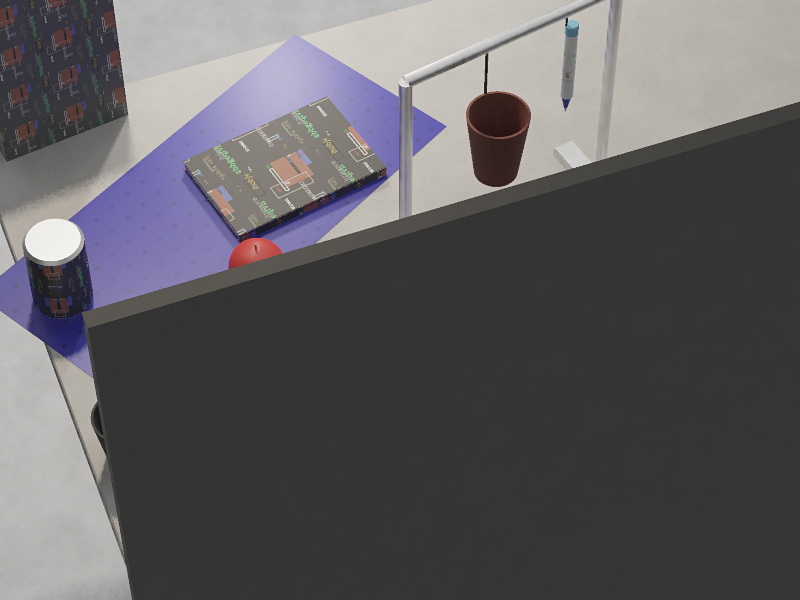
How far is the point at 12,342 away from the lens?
392.0 centimetres

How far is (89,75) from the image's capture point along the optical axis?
2.953 metres

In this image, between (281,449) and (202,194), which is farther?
(202,194)

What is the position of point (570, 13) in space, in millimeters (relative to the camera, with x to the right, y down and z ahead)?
(196, -329, 2656)

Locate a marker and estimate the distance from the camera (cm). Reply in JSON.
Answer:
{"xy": [569, 62], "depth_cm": 271.9}

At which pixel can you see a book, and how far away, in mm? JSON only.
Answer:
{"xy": [284, 168], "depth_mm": 2962}

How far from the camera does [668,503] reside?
2.809m

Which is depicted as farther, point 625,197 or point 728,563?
point 728,563

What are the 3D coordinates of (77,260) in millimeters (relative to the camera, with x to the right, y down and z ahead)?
(-385, -47, 2759)

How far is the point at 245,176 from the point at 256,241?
159 millimetres

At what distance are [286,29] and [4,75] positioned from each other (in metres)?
1.554

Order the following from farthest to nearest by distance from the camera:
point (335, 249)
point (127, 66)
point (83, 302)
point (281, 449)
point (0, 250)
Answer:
point (127, 66) > point (0, 250) > point (83, 302) > point (281, 449) > point (335, 249)

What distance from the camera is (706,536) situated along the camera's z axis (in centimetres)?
290.8

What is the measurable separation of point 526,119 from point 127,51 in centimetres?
182.0

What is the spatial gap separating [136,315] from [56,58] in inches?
32.43

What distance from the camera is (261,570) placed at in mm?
2580

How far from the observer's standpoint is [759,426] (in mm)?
2751

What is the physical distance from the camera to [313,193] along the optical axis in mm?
2935

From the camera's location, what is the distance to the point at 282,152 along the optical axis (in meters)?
2.979
